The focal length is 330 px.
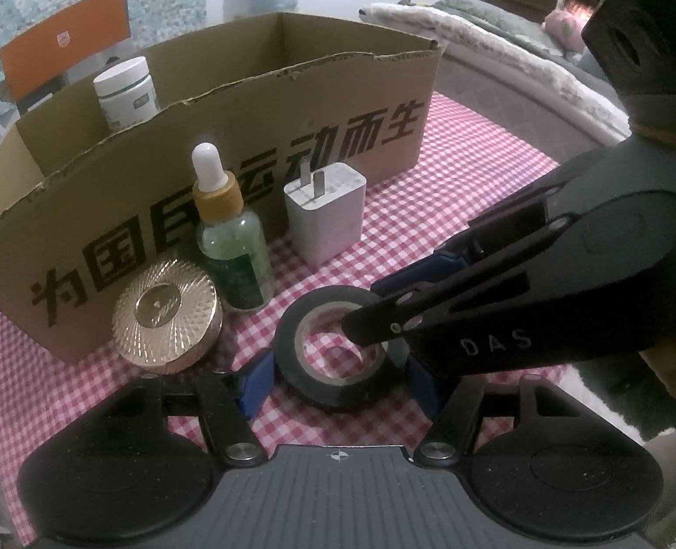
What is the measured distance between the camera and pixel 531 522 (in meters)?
0.035

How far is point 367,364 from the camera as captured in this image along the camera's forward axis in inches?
6.28

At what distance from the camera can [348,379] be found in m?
0.140

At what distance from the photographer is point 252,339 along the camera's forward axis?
16.9 centimetres

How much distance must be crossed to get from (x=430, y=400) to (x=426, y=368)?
12mm

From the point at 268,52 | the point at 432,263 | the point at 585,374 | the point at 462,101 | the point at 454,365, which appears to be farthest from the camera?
the point at 462,101

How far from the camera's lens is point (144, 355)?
0.119 metres

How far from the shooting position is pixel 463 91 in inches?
22.99

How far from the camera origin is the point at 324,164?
0.192 metres

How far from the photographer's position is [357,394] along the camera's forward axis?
137 millimetres

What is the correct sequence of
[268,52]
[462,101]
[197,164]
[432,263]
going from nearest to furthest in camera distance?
[197,164] < [432,263] < [268,52] < [462,101]

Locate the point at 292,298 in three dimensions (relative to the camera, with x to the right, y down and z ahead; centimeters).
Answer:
(-2.6, 1.3, 18.4)

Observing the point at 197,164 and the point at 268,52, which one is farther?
the point at 268,52

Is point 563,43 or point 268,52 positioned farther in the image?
point 563,43

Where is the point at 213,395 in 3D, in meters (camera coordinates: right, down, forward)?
(-0.036, 0.035, 0.087)

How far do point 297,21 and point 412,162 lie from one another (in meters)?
0.198

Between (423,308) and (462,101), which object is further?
(462,101)

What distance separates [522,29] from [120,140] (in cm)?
96.9

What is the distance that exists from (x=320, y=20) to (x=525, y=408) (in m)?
0.327

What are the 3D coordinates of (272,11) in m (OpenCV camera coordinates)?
(-0.326, -1.311, 1.227)

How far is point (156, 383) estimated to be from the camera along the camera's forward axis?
0.283 ft

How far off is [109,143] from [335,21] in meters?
0.233
